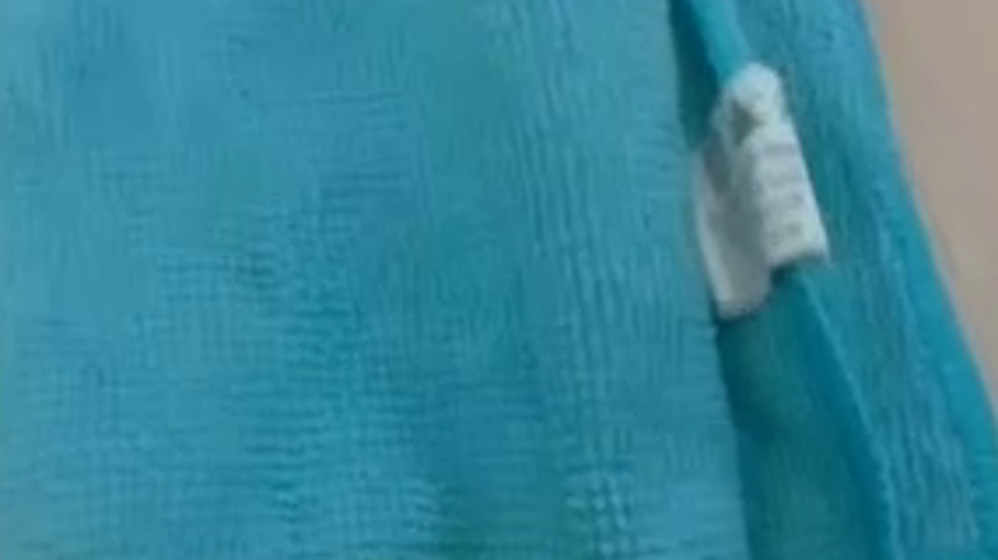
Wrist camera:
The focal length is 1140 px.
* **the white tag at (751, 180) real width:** 1.2 cm
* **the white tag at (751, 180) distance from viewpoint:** 12.3 cm
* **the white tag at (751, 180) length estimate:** 2.2 cm
